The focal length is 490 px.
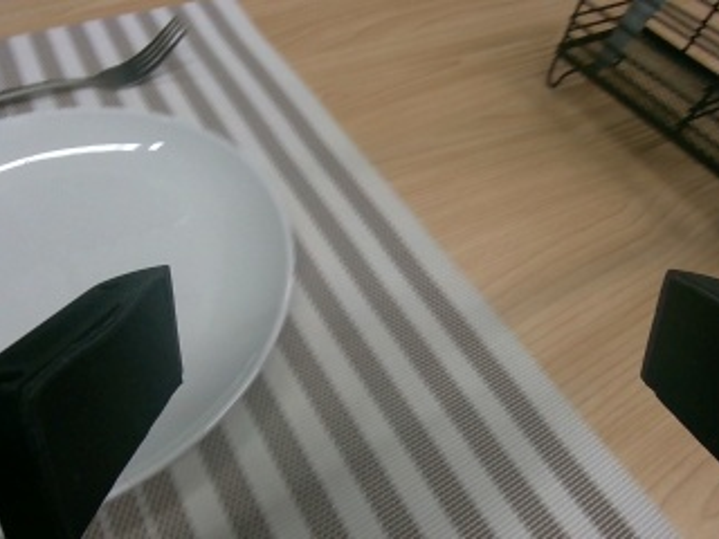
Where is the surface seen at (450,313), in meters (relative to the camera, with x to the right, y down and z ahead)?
(0.042, 0.020, 0.224)

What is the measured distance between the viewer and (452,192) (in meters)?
0.27

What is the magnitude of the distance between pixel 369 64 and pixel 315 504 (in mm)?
276

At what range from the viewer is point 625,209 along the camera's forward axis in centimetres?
27.1

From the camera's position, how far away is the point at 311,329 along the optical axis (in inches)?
8.46

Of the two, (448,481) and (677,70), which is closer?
(448,481)

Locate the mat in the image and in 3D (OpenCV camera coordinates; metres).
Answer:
(394, 371), at (0.015, 0.043, 0.206)

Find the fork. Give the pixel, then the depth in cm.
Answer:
(59, 84), 29.2 cm

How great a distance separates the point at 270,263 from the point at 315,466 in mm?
87

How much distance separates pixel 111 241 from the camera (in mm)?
231

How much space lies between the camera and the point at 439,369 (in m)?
0.21

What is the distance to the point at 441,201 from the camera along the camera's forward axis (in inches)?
10.43

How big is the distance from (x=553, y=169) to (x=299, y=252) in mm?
160

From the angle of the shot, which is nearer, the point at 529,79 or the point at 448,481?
the point at 448,481

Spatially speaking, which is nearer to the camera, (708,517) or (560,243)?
(708,517)

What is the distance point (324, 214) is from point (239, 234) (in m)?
0.05

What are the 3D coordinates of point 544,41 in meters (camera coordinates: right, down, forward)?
(0.141, -0.173, 0.366)

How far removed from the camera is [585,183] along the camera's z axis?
0.924ft

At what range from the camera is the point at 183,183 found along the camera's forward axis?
251 mm
